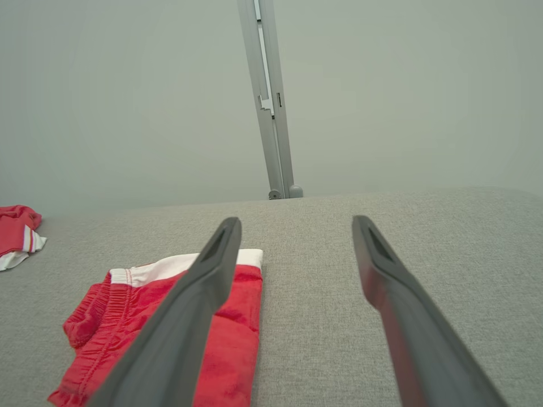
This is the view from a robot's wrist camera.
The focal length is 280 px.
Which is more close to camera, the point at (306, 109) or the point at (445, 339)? The point at (445, 339).
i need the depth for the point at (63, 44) 24.3 inches.
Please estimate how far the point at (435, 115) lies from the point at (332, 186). 10.7 inches.
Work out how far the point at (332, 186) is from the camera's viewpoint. 27.0 inches.
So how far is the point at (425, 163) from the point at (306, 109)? 11.8 inches.
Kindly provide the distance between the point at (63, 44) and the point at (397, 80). 28.8 inches.
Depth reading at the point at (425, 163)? 24.5 inches.
